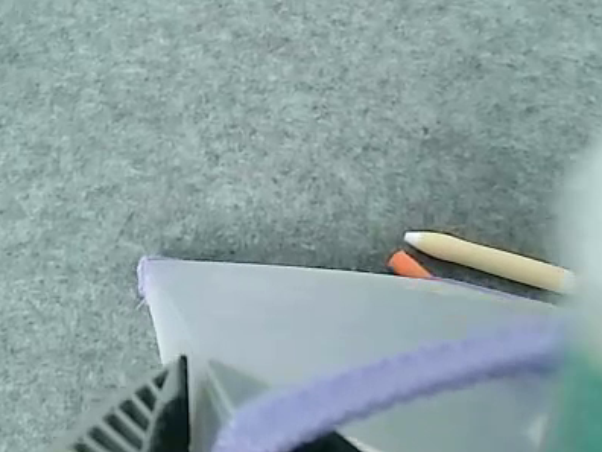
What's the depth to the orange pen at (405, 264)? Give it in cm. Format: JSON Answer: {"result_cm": 30.7}
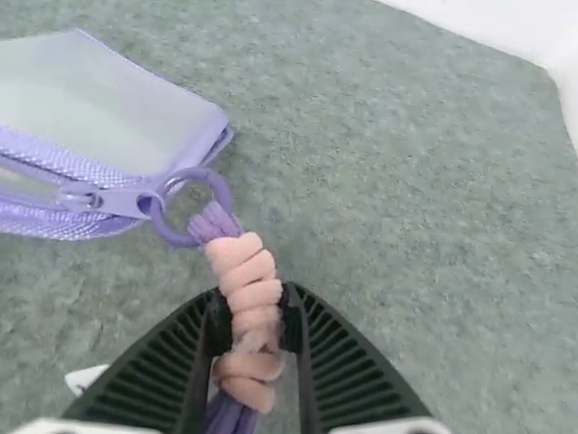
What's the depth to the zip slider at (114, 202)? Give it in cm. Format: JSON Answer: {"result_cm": 15.1}
